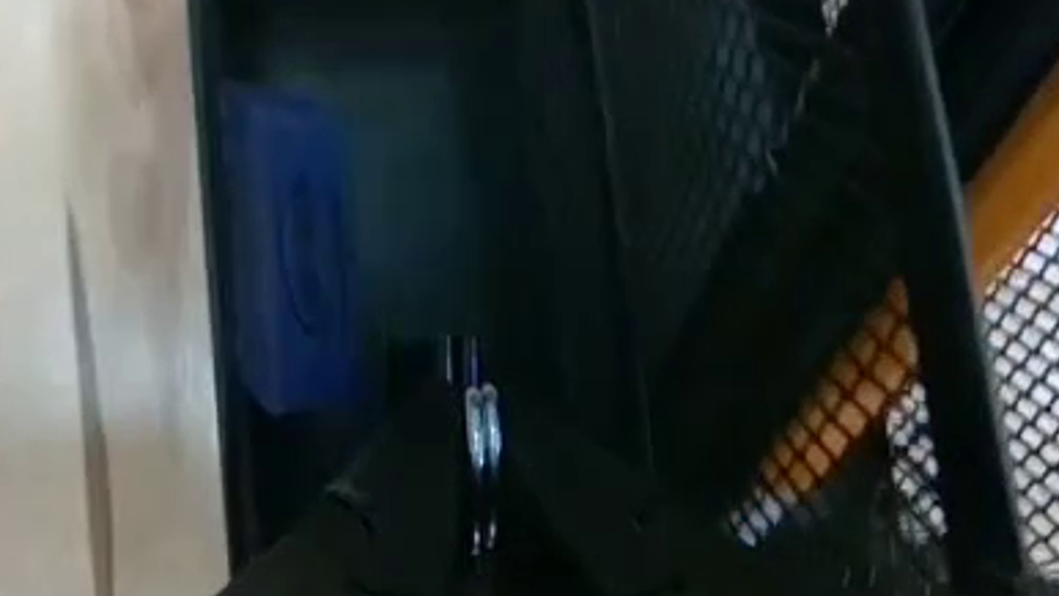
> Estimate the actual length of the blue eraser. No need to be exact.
47 mm
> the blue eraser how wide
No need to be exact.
19 mm
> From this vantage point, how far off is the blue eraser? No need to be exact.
132 mm
